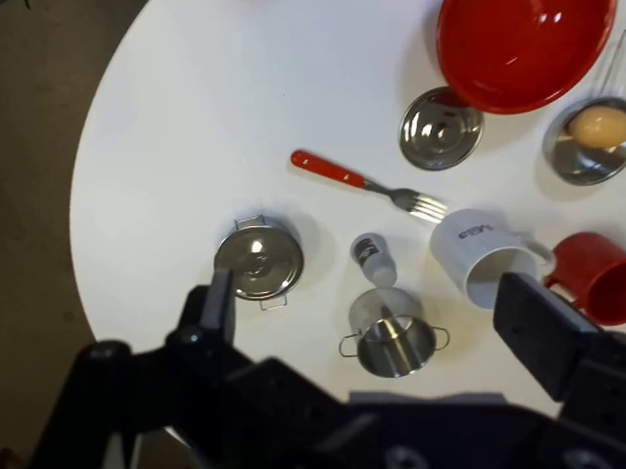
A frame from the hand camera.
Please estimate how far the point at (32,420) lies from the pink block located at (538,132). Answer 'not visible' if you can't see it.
not visible
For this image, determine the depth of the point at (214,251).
22.7 in
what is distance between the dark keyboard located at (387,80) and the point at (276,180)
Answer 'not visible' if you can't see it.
not visible
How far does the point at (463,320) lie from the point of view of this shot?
26.2 in
